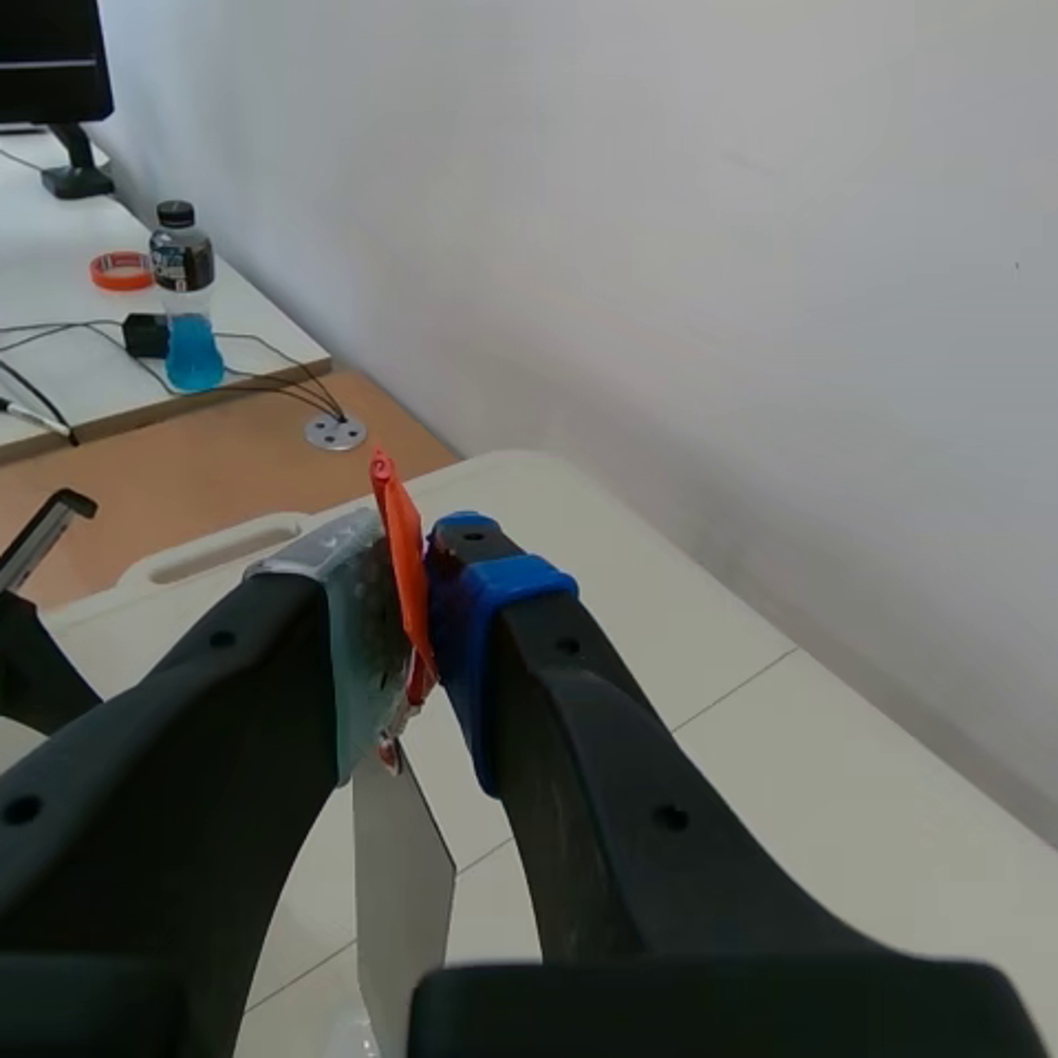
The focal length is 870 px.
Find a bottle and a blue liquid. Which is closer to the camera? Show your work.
Bottle: at (179, 247), depth ≈ 95.7 cm
Blue liquid: at (195, 362), depth ≈ 107.1 cm
Depths: 95.7 < 107.1
Answer: bottle
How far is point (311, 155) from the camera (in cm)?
106.8
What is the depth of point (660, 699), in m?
0.52
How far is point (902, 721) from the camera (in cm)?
68.6
